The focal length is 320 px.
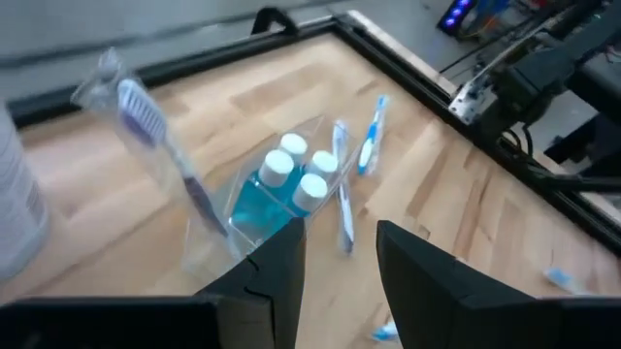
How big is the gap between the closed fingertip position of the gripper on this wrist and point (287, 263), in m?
0.04

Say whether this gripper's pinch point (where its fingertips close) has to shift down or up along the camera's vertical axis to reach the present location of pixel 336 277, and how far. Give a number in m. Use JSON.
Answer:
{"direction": "down", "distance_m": 0.080}

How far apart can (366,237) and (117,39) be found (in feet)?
6.09

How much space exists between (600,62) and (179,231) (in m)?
1.10

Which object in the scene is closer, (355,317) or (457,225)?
(355,317)

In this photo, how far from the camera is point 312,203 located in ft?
0.78

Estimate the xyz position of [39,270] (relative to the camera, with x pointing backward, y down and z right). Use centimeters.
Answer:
(-22.1, 6.6, -19.5)

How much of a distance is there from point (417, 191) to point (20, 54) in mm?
1765

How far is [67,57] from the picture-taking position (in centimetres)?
143.4

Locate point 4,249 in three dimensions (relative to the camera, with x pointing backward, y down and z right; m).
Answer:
(-0.189, 0.044, -0.188)

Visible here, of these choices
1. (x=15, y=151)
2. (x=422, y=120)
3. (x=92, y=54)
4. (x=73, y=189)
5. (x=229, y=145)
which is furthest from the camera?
(x=92, y=54)

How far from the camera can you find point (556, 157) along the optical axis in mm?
1275

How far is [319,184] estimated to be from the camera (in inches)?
9.52

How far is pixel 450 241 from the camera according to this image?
405 millimetres

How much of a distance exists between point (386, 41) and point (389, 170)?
16.67 inches

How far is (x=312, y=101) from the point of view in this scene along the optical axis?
470mm

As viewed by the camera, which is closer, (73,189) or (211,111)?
(73,189)

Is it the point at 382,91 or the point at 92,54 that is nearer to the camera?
the point at 382,91

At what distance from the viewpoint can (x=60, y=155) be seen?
10.80 inches

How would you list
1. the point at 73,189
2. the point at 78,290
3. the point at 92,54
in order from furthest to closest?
the point at 92,54 > the point at 73,189 > the point at 78,290

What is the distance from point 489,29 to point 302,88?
14.883 feet

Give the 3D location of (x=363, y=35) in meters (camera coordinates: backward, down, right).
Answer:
(-0.659, -0.299, 0.106)

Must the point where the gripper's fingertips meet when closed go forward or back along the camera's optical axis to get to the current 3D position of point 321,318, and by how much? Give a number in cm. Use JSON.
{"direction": "forward", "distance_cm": 17.0}

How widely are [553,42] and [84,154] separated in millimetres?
997

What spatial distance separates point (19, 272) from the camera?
0.708ft

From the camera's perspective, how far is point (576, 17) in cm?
76.3

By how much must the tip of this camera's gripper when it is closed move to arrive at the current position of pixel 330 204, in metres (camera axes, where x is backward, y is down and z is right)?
(-0.255, 0.012, 0.010)
